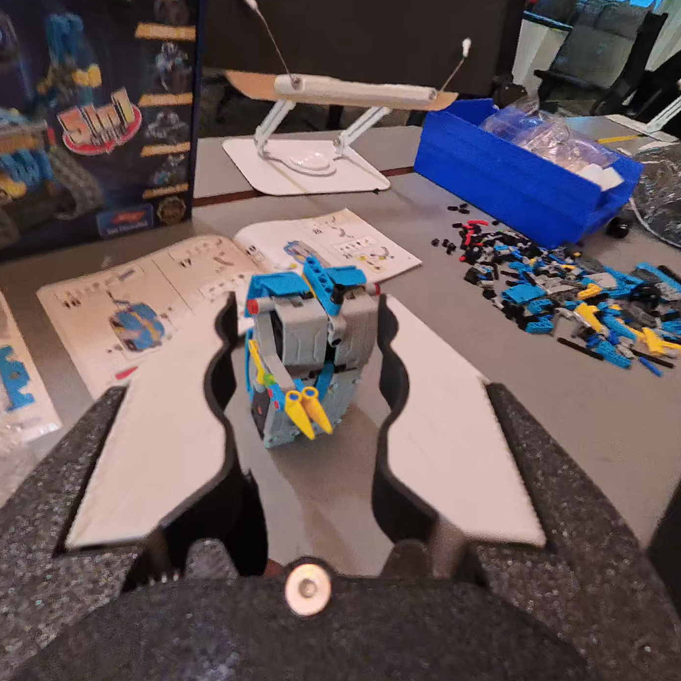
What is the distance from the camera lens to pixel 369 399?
0.318 meters

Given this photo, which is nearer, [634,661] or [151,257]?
[634,661]

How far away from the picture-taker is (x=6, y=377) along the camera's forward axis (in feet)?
0.814

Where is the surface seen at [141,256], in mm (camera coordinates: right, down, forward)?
(-192, -81, 362)

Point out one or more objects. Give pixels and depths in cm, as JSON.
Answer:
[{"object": "big box", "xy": [12, 94], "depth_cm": 24.1}, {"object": "grey table", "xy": [550, 409], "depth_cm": 36.2}]

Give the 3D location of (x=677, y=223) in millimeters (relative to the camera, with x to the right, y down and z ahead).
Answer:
(548, -192, 685)

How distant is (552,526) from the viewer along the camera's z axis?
0.066m

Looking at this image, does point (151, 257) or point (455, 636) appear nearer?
point (455, 636)

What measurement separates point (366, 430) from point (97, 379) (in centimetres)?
19.6

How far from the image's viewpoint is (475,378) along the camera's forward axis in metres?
0.096

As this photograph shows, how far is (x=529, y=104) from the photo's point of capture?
651 millimetres

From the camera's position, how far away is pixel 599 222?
1.925ft

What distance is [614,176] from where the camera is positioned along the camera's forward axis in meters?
0.579

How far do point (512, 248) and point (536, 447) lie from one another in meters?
0.522

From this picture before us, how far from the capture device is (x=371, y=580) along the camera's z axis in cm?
5.4

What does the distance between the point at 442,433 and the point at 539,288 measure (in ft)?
1.532

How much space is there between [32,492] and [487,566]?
7.5 cm
